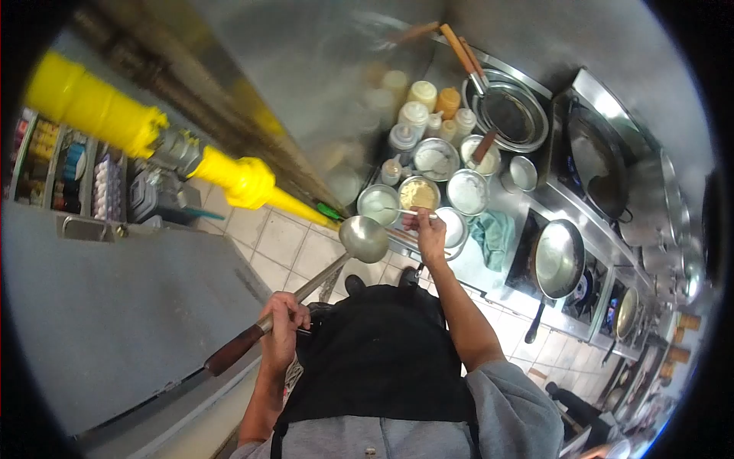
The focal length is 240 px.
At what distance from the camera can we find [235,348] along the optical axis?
245 mm

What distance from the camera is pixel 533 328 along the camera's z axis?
534 millimetres

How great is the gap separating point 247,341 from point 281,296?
0.304ft

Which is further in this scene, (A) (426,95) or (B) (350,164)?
(B) (350,164)

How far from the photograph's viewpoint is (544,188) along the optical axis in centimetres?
63.0

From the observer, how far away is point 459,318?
41.1 cm

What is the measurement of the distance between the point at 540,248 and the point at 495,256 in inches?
9.35

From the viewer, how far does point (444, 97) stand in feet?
1.735

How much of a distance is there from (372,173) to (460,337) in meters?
0.539

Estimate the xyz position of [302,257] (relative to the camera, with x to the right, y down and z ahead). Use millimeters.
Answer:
(-377, 188, 1460)

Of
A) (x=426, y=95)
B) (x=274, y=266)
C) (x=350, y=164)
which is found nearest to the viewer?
(x=426, y=95)

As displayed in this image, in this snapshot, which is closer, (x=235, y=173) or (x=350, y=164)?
(x=235, y=173)

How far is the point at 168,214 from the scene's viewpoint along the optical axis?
122.1 centimetres

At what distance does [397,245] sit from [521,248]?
0.462 meters

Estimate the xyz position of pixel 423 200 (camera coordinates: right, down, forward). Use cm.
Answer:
(18.4, -8.3, 68.5)

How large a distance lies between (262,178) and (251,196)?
0.023 m

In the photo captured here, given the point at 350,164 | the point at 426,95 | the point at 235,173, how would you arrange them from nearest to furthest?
1. the point at 235,173
2. the point at 426,95
3. the point at 350,164

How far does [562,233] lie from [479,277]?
0.402 m

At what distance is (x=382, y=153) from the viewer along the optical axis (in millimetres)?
701

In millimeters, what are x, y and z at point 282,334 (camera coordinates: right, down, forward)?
(-113, 151, 299)

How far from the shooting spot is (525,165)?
626mm

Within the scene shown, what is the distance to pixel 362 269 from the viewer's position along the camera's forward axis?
1454 mm
